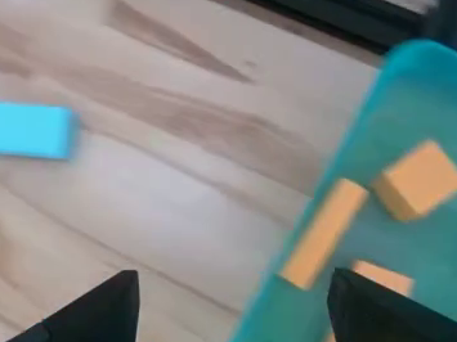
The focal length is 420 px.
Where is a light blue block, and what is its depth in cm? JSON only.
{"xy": [21, 129], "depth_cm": 25.2}
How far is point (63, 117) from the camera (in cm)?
25.0
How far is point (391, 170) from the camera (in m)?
0.214
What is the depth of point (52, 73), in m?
0.269
